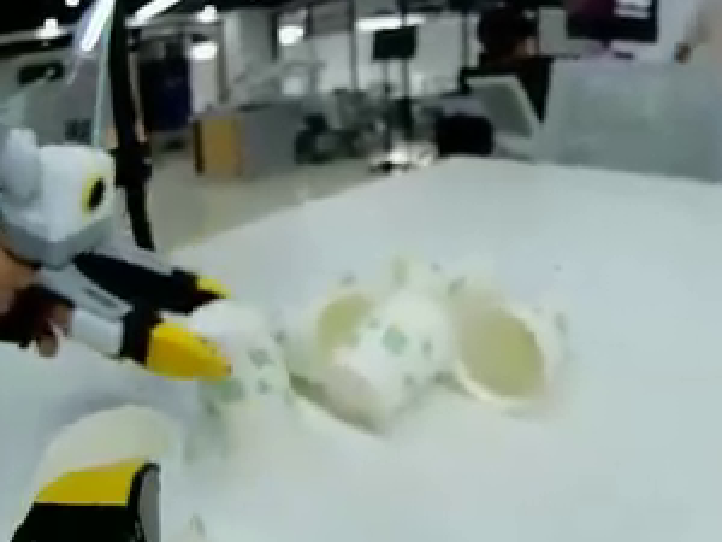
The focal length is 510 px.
How far is the point at (x=535, y=523) from me, looking through this camera? The camera is 0.232 metres from the point at (x=535, y=523).
Do you think the point at (x=357, y=119) or the upright cup at (x=237, y=362) is closer to the camera? The upright cup at (x=237, y=362) is in front.
How far does the camera sit from the point at (x=381, y=283)? Roughly 0.407 metres.
Say which is nearer to the lens: the point at (x=605, y=225) or the point at (x=400, y=478). I'd say the point at (x=400, y=478).
which of the point at (x=634, y=523) and the point at (x=51, y=6) does the camera see from farther away My answer is the point at (x=51, y=6).
